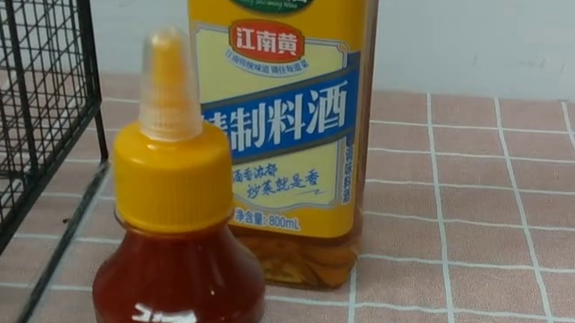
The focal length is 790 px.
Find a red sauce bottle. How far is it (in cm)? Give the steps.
Location: (180, 279)
Edge pixels: (93, 297), (262, 275)
Size in pixels = √((262 − 93)² + (297 − 275)²) = 170 px
True size ≈ 5.3 cm
Depth = focal length × true size ÷ size in pixels = 790 × 5.3 ÷ 170 = 24.6 cm
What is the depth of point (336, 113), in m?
0.36
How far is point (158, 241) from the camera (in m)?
0.24
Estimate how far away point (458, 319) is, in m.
0.41
